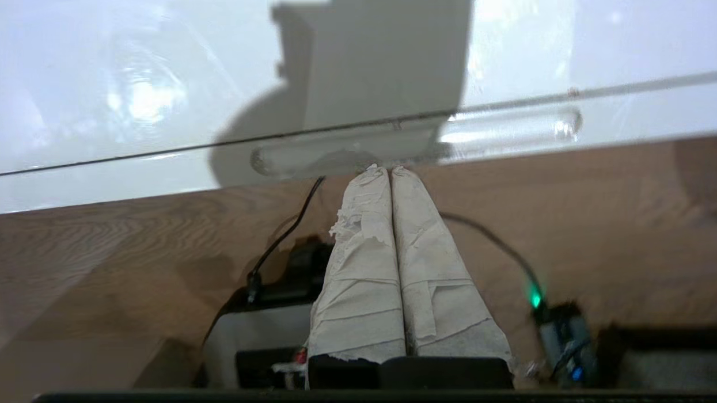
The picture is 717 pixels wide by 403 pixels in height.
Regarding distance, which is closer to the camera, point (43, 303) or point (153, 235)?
point (153, 235)

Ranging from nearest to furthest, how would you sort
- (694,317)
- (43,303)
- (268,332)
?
(268,332) → (694,317) → (43,303)

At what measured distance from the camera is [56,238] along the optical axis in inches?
38.07

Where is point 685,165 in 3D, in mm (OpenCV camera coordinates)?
(621, -68, 704)

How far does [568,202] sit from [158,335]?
1.130 metres

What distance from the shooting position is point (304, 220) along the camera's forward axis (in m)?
0.856

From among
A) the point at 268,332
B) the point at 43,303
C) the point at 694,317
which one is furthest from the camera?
the point at 43,303

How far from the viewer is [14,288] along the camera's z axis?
1.065 metres

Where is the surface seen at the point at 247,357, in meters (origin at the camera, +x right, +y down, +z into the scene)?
(-0.211, 0.298, 0.705)

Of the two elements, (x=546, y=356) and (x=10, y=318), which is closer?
(x=546, y=356)

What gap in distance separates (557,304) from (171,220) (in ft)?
3.078

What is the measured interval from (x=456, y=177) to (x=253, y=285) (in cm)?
45.4

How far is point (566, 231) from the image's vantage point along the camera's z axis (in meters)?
0.789

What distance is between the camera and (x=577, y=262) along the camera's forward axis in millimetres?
816

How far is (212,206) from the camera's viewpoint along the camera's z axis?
87.0cm

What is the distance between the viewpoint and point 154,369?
3.253 ft

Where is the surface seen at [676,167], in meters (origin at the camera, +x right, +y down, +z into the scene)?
(0.607, -0.065, 0.708)

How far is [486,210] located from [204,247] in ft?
2.214

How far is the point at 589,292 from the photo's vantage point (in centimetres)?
84.5

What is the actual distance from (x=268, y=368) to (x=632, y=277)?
2.628 feet

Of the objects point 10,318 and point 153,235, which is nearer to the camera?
point 153,235

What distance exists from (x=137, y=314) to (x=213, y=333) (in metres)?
0.513

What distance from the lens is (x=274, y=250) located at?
899 mm
